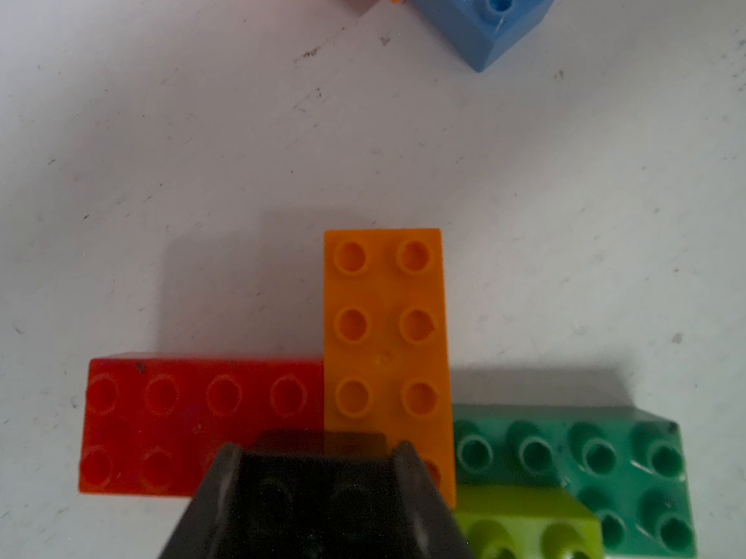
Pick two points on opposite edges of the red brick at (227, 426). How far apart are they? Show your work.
Real size ≈ 5.7 cm
Edges: (84, 425), (323, 428)
Apparent size = √((323 − 84)² + (428 − 425)²) = 239 px
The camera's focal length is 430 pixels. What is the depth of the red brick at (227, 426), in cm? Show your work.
Distance = focal length × real size ÷ apparent size = 430 × 5.7 ÷ 239 = 10.3 cm
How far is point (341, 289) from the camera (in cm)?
10.4
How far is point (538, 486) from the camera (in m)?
0.109
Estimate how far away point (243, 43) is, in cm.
16.1
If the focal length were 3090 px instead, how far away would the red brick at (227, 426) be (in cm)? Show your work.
Distance = focal length × real size ÷ apparent size = 3090 × 5.7 ÷ 239 = 73.7 cm
